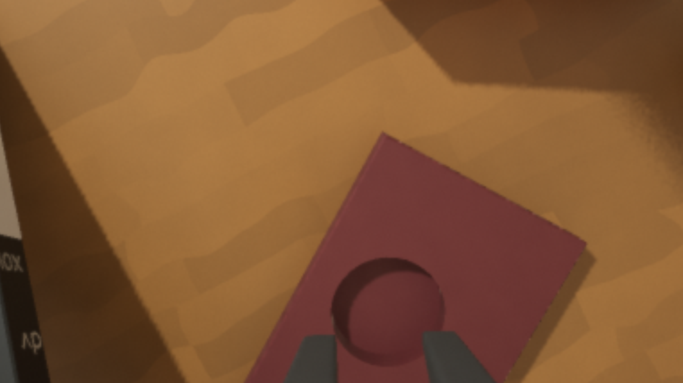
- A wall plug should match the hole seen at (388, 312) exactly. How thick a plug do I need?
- 1.2 inches
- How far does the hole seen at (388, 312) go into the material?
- 0.3 inches
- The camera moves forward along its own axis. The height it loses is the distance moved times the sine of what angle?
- 79 degrees
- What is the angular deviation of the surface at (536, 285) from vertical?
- 90 degrees
